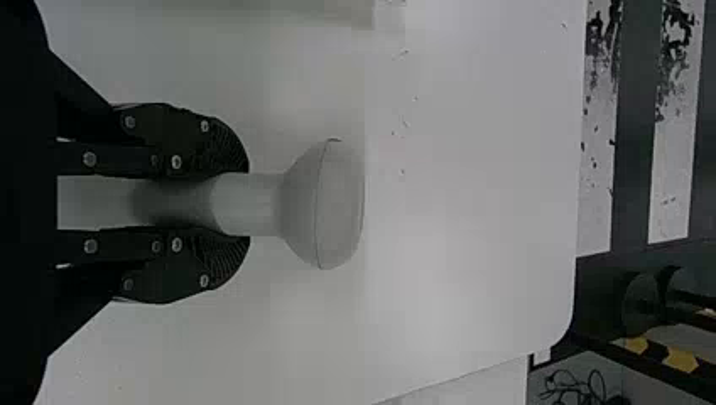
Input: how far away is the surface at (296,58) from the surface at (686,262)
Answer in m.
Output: 2.61 m.
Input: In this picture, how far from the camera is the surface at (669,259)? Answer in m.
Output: 1.95 m.
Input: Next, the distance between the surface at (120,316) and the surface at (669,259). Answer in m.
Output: 2.50 m.
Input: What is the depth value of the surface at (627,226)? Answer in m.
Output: 1.75 m.
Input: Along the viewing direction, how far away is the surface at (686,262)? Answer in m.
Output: 2.03 m.
